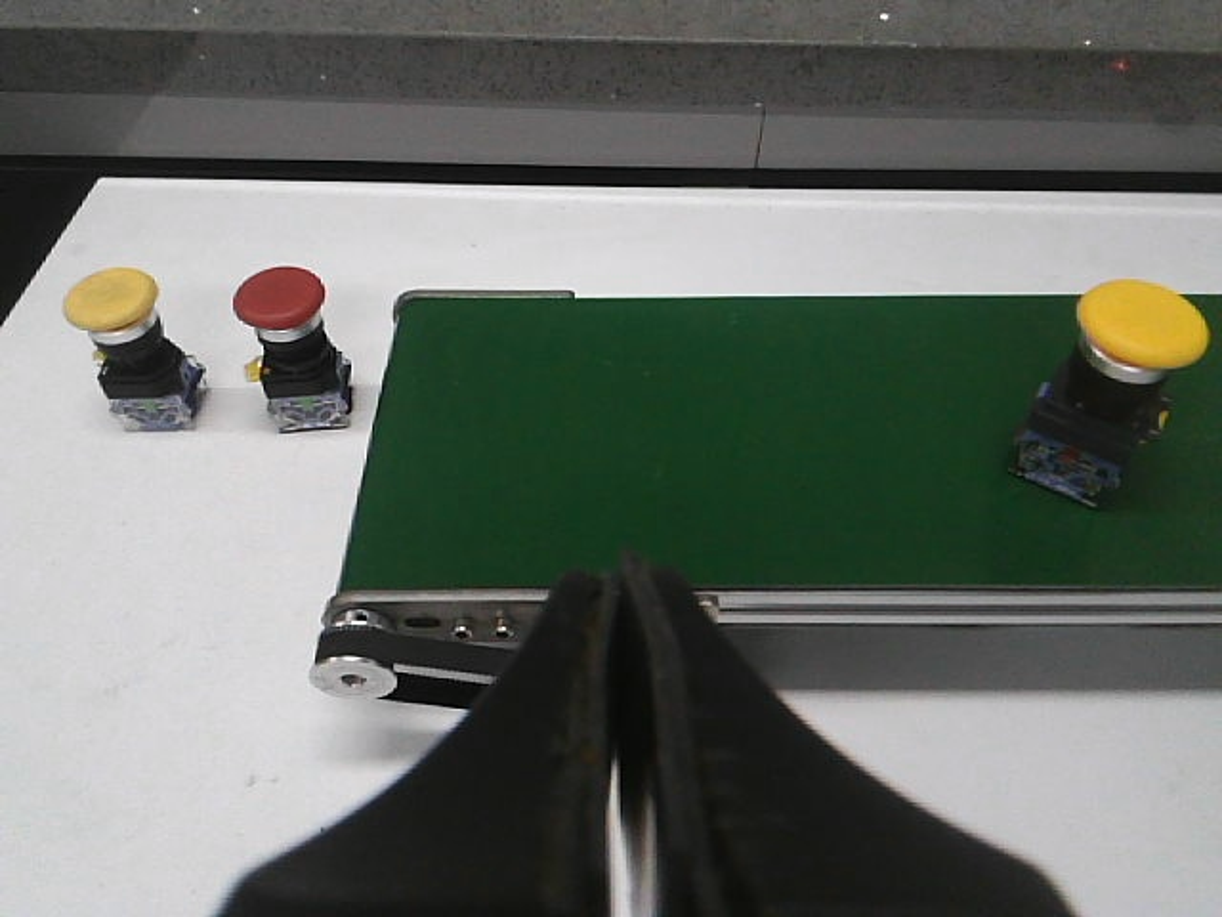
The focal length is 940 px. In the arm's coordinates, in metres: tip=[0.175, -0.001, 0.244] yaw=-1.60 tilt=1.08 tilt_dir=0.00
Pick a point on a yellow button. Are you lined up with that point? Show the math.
Yellow button: pixel (1135, 319)
Where the gripper would land if lowered vertically: below the image
Error right in the image: about 0.169 m
Error up in the image: about 0.179 m
Image right, in the arm's axes = (cos(yaw), sin(yaw)) = (cos(-1.60), sin(-1.60)) = (-0.029, -1.000)
Image up, in the arm's axes = (-sin(yaw), cos(yaw)) = (1.000, -0.029)
Move = error right * image right + error up * image up = 0.169 * (-0.029, -1.000) + 0.179 * (1.000, -0.029) = (0.174, -0.174) m
New position = tip + move = (0.175, -0.001) + (0.174, -0.174) = (0.349, -0.175) m
Distance to move = sqrt(0.174^2 + (-0.174)^2) = 0.246 m
Lined up (within 0.02 m)? 0.246 >= 0.02, so no
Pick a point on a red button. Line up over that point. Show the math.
Red button: pixel (281, 297)
Where the gripper would land if lowered vertically: below the image
Error right in the image: about -0.147 m
Error up in the image: about 0.255 m
Image right, in the arm's axes = (cos(yaw), sin(yaw)) = (cos(-1.60), sin(-1.60)) = (-0.029, -1.000)
Image up, in the arm's axes = (-sin(yaw), cos(yaw)) = (1.000, -0.029)
Move = error right * image right + error up * image up = -0.147 * (-0.029, -1.000) + 0.255 * (1.000, -0.029) = (0.259, 0.140) m
New position = tip + move = (0.175, -0.001) + (0.259, 0.140) = (0.434, 0.139) m
Distance to move = sqrt(0.259^2 + 0.140^2) = 0.294 m
Already lined up (within 0.02 m)? 0.294 >= 0.02, so no
